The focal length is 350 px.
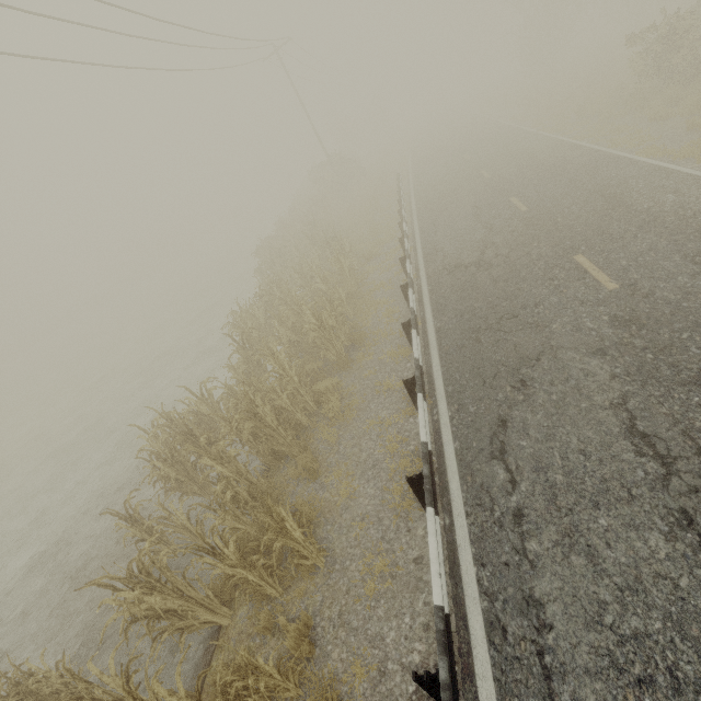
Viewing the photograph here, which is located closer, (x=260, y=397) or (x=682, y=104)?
(x=260, y=397)

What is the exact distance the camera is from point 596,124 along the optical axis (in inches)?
629

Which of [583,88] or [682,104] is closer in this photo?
[682,104]

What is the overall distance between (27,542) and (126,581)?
28.7 feet

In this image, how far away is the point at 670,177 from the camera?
9.27m

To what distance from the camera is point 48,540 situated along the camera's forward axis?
9797 millimetres

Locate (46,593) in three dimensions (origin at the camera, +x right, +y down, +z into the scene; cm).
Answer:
(-702, 560, 809)

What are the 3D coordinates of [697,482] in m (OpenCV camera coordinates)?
(3.82, 1.45, 3.86)

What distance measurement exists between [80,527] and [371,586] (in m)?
9.23

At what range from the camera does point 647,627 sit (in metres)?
3.21

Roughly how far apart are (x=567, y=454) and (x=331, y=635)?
3.94m

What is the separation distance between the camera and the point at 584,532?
399 cm

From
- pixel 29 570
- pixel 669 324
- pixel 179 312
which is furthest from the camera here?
pixel 179 312

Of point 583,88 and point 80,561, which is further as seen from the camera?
point 583,88

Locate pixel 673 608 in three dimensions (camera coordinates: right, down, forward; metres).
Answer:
(2.97, 2.37, 3.23)

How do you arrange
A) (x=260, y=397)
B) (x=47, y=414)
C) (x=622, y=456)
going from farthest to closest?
(x=47, y=414) > (x=260, y=397) > (x=622, y=456)

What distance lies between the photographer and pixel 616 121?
15.4 meters

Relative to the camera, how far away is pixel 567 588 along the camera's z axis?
145 inches

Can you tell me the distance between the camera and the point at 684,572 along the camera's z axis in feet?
11.1
